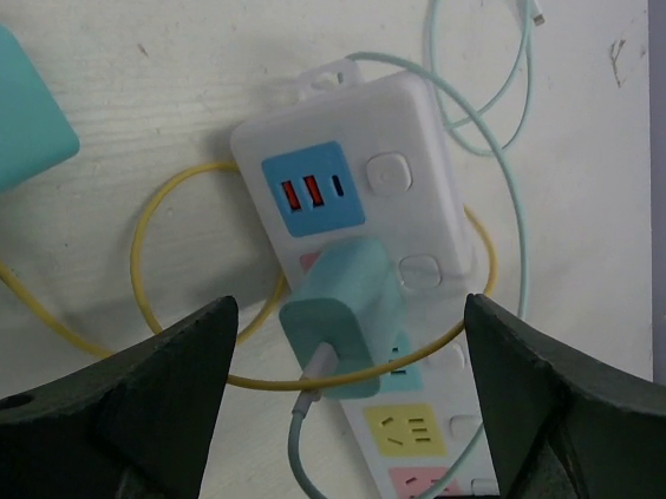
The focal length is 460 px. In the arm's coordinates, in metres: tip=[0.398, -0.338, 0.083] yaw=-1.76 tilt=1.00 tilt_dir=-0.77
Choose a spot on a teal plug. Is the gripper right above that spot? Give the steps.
Teal plug: at (347, 304)
Where the gripper would land: (351, 301)
Offset right in the image: about -0.006 m
Offset up in the image: about 0.001 m
Image right, in the arm's axes = (cos(yaw), sin(yaw)) = (cos(-1.76), sin(-1.76)) = (-0.188, -0.982)
Image up, in the arm's axes = (-sin(yaw), cos(yaw)) = (0.982, -0.188)
Move = offset right * image right + offset up * image up = -0.006 * (-0.188, -0.982) + 0.001 * (0.982, -0.188) = (0.002, 0.006) m
New position = tip + move = (0.398, -0.338) + (0.002, 0.006) = (0.400, -0.332) m
Distance to move = sqrt(0.002^2 + 0.006^2) = 0.006 m
Lined up (within 0.02 m)? 0.006 < 0.02, so yes
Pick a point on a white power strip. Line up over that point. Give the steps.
White power strip: at (347, 163)
Where the gripper would land: (351, 301)
Offset right in the image: about 0.010 m
Offset up in the image: about 0.046 m
Image right, in the arm's axes = (cos(yaw), sin(yaw)) = (cos(-1.76), sin(-1.76)) = (-0.188, -0.982)
Image up, in the arm's axes = (-sin(yaw), cos(yaw)) = (0.982, -0.188)
Move = offset right * image right + offset up * image up = 0.010 * (-0.188, -0.982) + 0.046 * (0.982, -0.188) = (0.043, -0.018) m
New position = tip + move = (0.398, -0.338) + (0.043, -0.018) = (0.441, -0.356) m
Distance to move = sqrt(0.043^2 + (-0.018)^2) = 0.047 m
Already lined up (within 0.02 m)? 0.047 >= 0.02, so no
